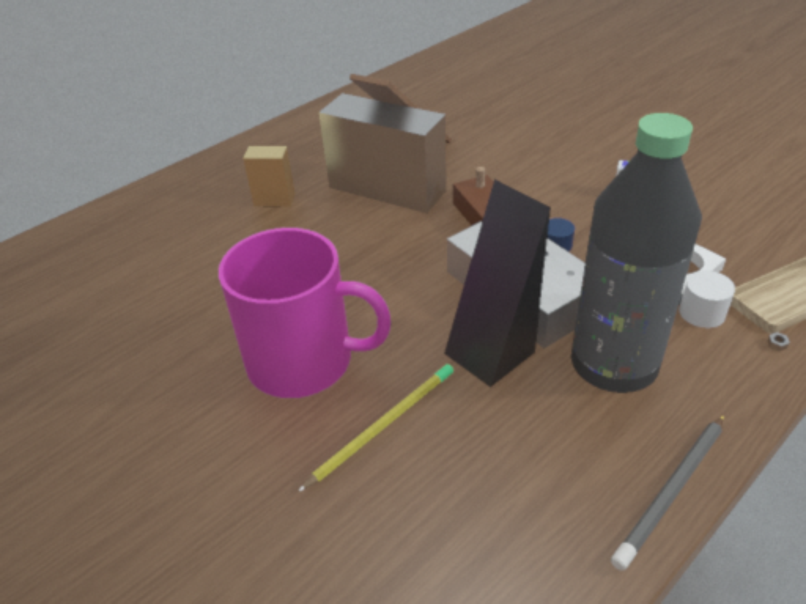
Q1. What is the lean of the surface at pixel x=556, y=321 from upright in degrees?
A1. 0°

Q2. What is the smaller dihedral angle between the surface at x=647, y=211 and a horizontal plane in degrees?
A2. 63°

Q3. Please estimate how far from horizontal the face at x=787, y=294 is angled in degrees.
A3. 0°

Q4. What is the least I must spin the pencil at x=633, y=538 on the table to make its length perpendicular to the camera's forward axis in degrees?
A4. 48°

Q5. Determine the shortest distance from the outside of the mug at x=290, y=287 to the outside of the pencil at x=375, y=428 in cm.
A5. 4.2 centimetres

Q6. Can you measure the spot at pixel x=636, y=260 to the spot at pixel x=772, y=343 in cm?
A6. 18.2 centimetres

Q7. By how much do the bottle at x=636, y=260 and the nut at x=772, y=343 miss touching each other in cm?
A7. 8.7 centimetres

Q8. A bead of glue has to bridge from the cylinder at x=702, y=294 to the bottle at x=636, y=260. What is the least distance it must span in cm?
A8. 4.4 centimetres

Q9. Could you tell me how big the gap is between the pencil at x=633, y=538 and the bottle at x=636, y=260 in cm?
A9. 5.0 centimetres

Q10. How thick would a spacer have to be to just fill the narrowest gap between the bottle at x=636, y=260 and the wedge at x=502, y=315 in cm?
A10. 2.7 centimetres

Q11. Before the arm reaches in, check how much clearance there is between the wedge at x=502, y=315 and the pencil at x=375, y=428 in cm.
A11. 1.0 centimetres

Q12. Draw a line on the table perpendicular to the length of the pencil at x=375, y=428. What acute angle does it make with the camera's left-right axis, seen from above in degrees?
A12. 47°

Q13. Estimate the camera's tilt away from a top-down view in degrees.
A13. 48°

